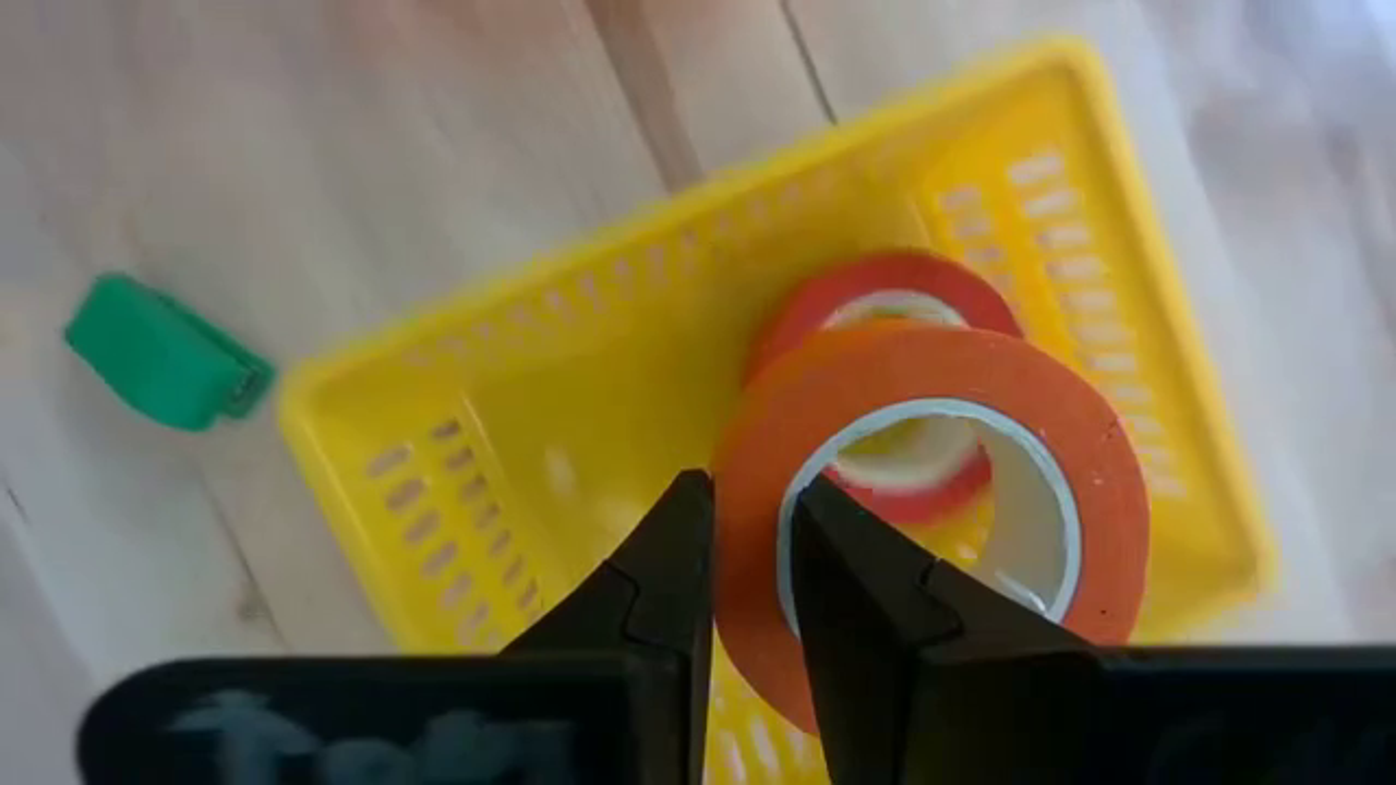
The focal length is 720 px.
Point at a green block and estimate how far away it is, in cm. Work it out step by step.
Pixel: (182, 371)
Edge pixels: (135, 406), (194, 315)
Apparent size = √((194 - 135)² + (406 - 315)²) = 108 px
True size ≈ 2.3 cm
Distance from the camera = focal length × true size / apparent size = 720 × 2.3 / 108 = 15.3 cm
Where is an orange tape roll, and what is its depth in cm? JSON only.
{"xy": [875, 373], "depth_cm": 9.7}
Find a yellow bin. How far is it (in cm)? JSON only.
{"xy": [496, 428], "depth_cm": 17.1}
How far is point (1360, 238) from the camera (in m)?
0.187
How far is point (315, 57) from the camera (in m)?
0.165
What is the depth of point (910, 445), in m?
0.149
